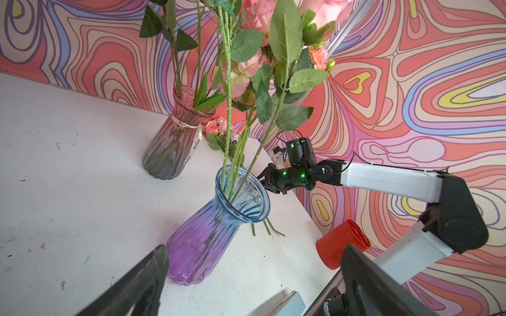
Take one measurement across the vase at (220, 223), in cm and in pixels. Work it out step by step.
Actual size: about 22.7 cm
Opposite edges: (177, 282), (255, 177)
Size in the image = sqrt((255 - 177)^2 + (282 - 177)^2) = 131 px
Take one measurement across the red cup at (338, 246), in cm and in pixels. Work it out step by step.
Actual size: about 18.2 cm
Opposite edges: (320, 258), (361, 231)
Size in the image = sqrt((361 - 320)^2 + (258 - 231)^2) = 49 px
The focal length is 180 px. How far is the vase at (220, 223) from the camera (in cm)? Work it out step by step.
Depth = focal length * actual size / size in the image = 180 * 22.7 / 131 = 31.2 cm
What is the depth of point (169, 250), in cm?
32.3
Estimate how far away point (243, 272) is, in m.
0.428
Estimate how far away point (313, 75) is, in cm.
20.8
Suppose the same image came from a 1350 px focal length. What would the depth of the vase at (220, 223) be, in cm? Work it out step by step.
Depth = focal length * actual size / size in the image = 1350 * 22.7 / 131 = 233.9 cm
